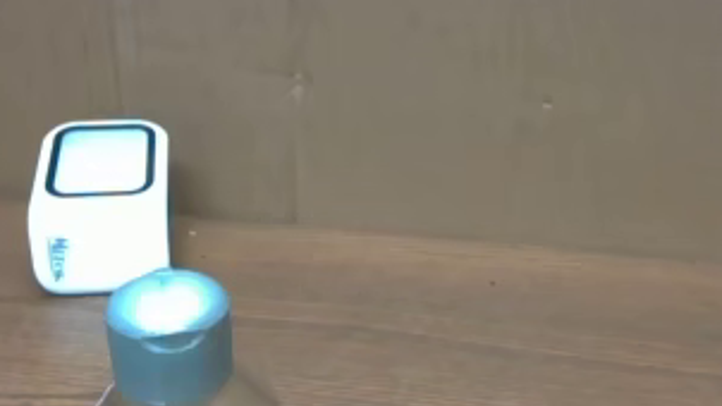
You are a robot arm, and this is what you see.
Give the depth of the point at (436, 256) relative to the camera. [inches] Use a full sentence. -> The point at (436, 256) is at a depth of 23.6 inches.
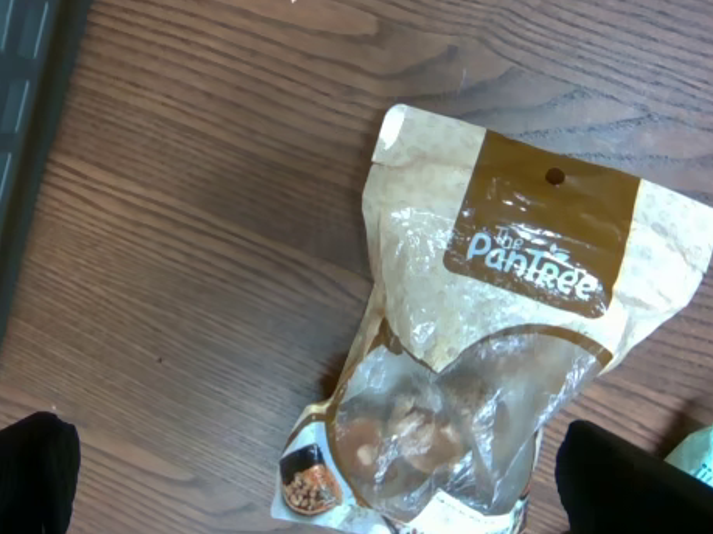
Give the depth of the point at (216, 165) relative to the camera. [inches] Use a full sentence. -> The point at (216, 165) is at a depth of 10.6 inches.
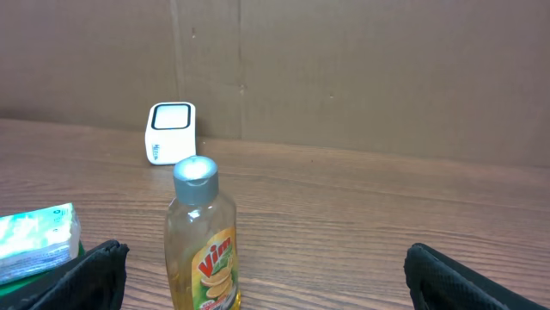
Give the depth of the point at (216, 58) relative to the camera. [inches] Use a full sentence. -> The point at (216, 58) is at a depth of 23.1 inches.
